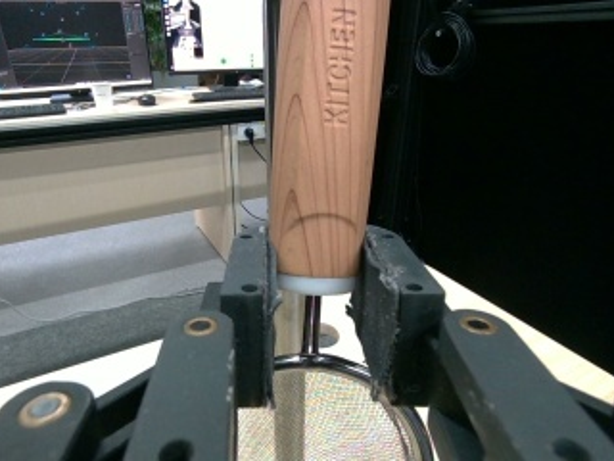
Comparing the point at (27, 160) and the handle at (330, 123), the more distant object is the point at (27, 160).
